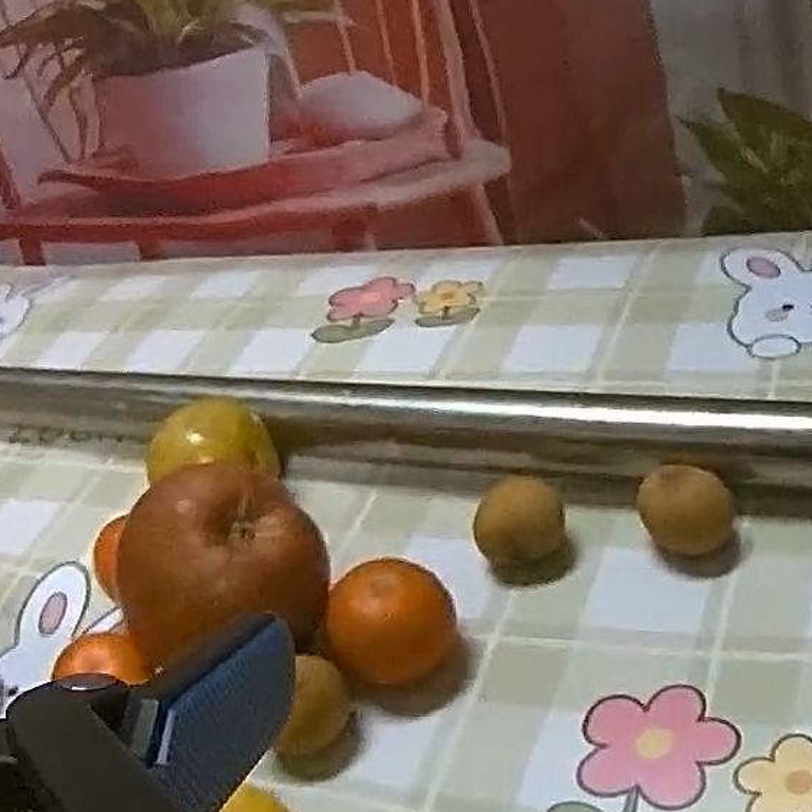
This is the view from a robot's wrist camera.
real distance the apple at (219, 545) to the tangerine at (387, 629)	5 cm
depth to the apple at (219, 545)	30 cm
true width of the tangerine at (387, 629)	4 cm
